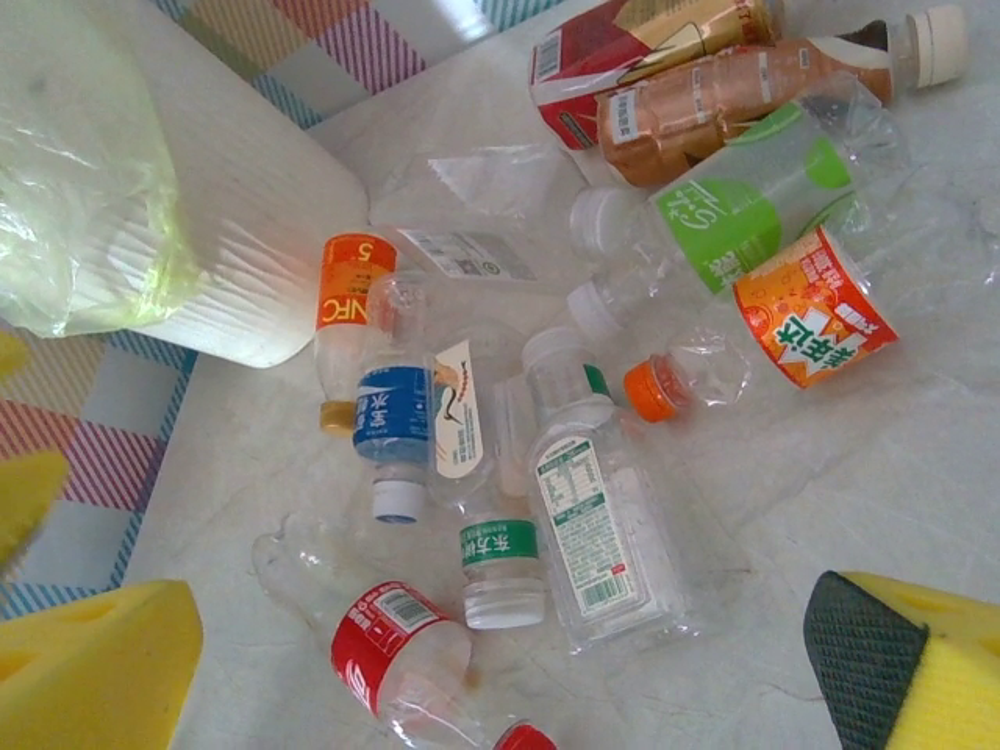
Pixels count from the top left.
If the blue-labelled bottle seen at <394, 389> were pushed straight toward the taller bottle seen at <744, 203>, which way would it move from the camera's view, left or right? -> Right.
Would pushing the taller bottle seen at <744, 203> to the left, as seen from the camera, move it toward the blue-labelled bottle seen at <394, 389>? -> Yes.
